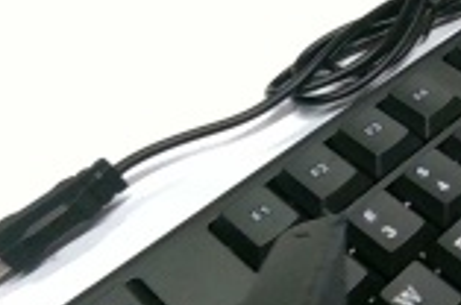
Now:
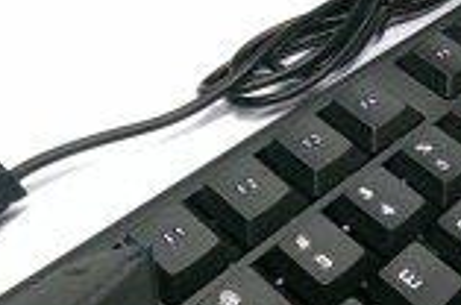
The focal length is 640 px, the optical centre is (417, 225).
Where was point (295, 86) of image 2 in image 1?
[351, 85]
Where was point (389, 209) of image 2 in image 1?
[444, 186]
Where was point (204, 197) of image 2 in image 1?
[282, 181]
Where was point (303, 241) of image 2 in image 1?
[371, 215]
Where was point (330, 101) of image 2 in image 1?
[386, 94]
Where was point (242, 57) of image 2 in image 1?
[304, 60]
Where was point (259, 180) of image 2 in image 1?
[330, 164]
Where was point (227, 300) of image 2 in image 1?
hidden
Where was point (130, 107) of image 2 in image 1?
[208, 109]
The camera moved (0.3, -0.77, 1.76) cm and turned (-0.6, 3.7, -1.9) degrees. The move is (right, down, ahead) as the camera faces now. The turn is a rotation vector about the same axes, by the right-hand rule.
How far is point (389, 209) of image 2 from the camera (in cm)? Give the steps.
In image 1: (444, 186)
Lens distortion: small
Corrected for the turn = (444, 186) rotated by (0.6, -3.7, 1.9) degrees = (404, 180)
Parallax in y = 180 − 209 = -29 px
Pixels from centre = 180 − 225 = -45 px
Depth = (focal length × move down − pixels from centre × move ahead) ÷ parallax = (640 × (-0.77) − (-45) × 1.76) ÷ (-29) = (-492.8 − (-79.2)) ÷ (-29) = -413.6 ÷ (-29) = 14.3 cm
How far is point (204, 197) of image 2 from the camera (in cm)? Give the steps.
In image 1: (282, 181)
Lens distortion: small
Corrected for the turn = (282, 181) rotated by (0.6, -3.7, 1.9) degrees = (240, 168)
Parallax in x = 240 − 204 = 36 px
Pixels from centre = 240 − 417 = -177 px
Depth = (focal length × move right − pixels from centre × move ahead) ÷ parallax = (640 × 0.3 − (-177) × 1.76) ÷ 36 = (192 − (-311.52)) ÷ 36 = 503.52 ÷ 36 = 14.0 cm
